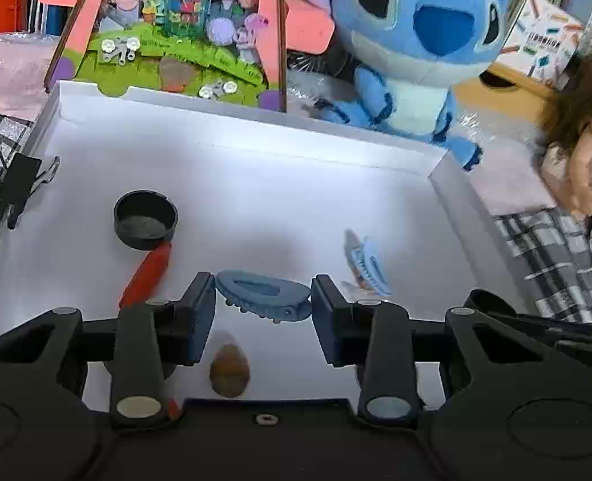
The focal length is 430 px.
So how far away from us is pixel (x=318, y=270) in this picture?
24 centimeters or so.
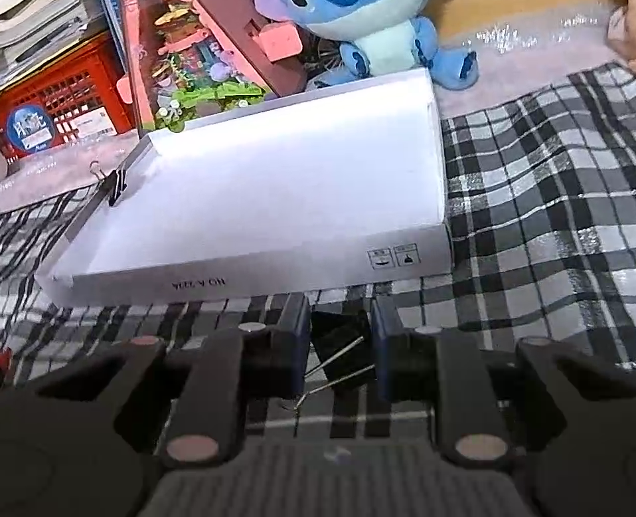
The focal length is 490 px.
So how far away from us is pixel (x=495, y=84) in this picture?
41 centimeters or so.
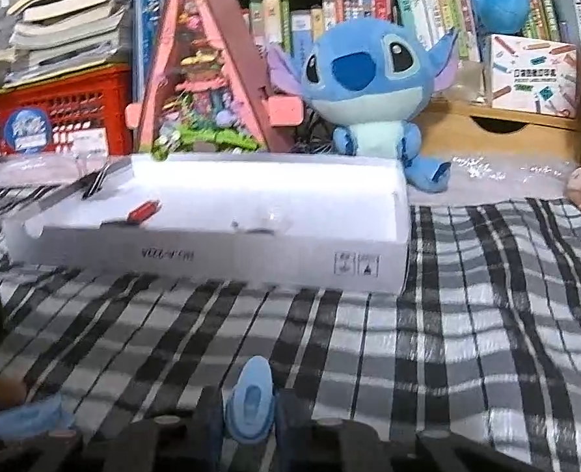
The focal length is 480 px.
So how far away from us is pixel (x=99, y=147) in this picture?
67 centimeters or so.
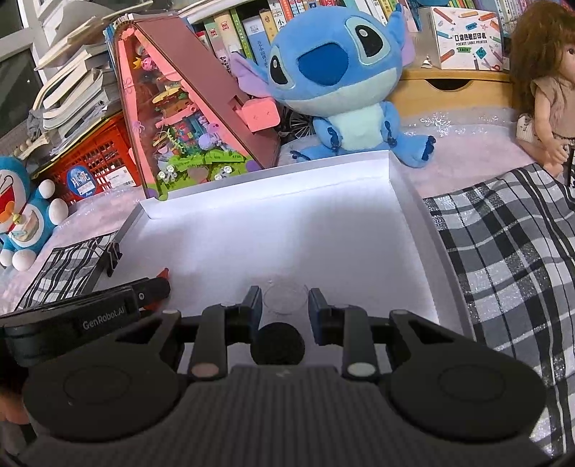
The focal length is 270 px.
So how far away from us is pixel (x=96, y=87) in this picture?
29 centimeters or so.
